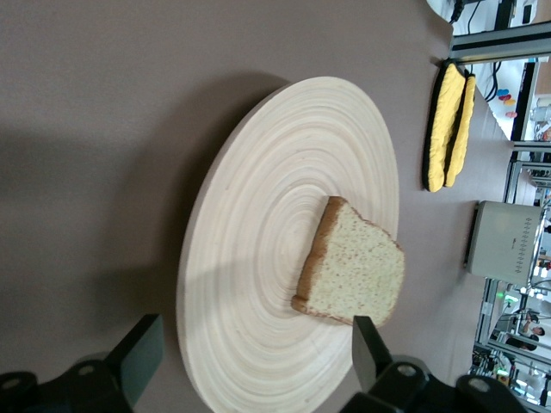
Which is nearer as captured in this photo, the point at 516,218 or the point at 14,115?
the point at 14,115

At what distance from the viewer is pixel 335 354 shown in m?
0.36

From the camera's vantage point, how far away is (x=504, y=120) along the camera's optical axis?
4.431 feet

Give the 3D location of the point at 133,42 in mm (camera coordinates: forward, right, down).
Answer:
(187, -82, -95)

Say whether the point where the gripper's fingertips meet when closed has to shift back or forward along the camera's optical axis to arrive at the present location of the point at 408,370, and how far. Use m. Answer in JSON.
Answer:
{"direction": "back", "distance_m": 0.060}

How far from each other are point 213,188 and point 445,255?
32.87 inches

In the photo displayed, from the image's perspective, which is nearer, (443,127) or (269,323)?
(269,323)

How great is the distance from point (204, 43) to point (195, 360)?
0.21 metres

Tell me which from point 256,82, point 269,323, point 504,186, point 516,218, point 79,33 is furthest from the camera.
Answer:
point 504,186

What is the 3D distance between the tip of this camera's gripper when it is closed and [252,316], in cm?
11.5

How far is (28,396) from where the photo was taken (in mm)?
99

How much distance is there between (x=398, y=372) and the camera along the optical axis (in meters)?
0.10

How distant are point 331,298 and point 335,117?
0.17 metres

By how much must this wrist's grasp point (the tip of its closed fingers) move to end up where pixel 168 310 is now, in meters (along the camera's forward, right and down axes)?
(0.072, -0.068, 0.009)

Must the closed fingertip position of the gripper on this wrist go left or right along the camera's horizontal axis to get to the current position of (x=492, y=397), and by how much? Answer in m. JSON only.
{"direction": "right", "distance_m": 0.069}

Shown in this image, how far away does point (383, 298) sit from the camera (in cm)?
37.9

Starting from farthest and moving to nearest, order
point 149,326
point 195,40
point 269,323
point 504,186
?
point 504,186 → point 269,323 → point 195,40 → point 149,326

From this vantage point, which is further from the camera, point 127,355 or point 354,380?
point 354,380

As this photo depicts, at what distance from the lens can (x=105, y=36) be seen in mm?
176

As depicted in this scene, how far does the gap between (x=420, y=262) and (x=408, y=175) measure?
22.5 centimetres

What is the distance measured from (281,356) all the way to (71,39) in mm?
280

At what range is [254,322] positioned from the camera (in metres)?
0.28

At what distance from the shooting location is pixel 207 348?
0.22 metres

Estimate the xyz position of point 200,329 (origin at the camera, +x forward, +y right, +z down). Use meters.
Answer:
(0.210, -0.049, 0.076)

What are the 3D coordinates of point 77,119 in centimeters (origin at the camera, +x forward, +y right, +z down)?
(17.2, -10.4, -4.7)

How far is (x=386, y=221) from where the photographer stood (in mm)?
401

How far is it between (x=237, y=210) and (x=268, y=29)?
0.15 metres
